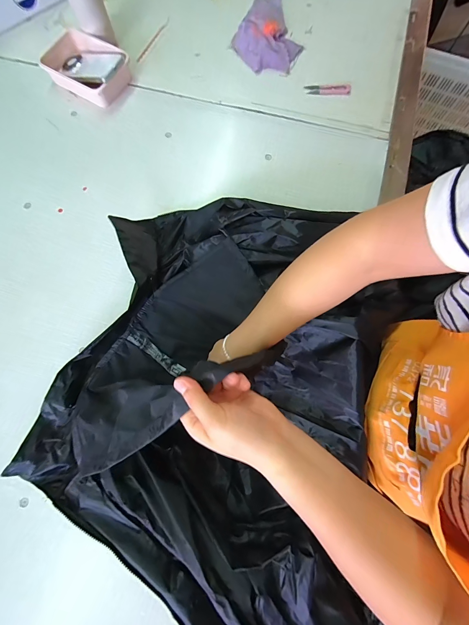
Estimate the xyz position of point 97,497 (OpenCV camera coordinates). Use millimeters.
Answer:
(-200, 271, 399)

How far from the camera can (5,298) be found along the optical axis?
0.506m

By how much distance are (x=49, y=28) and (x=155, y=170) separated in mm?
512

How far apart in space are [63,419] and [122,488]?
14.6 centimetres

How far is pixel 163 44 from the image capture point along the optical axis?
64.2 cm

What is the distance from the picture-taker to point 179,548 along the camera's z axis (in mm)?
353

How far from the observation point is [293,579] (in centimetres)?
32.6

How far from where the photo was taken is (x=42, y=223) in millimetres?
544

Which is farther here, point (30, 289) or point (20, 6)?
point (20, 6)

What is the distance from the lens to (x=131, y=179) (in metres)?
0.573

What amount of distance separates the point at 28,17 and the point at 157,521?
3.619 ft

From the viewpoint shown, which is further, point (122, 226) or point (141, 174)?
point (141, 174)

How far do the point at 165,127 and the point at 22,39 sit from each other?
18.46 inches

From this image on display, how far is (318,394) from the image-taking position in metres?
0.434

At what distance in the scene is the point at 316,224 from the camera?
438 millimetres

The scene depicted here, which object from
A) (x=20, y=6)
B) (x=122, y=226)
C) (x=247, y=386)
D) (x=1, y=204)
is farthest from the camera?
(x=20, y=6)

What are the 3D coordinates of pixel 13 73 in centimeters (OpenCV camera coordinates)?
(-51.1, -55.4, 63.1)

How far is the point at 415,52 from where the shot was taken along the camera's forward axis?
0.632m

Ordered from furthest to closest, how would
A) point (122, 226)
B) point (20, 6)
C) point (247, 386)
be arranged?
point (20, 6) > point (122, 226) > point (247, 386)

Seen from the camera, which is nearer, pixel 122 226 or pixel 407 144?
pixel 122 226

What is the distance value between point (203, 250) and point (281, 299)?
214mm

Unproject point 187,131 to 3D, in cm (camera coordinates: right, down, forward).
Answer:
(-10.0, -38.6, 58.2)

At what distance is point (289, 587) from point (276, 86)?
0.889 meters
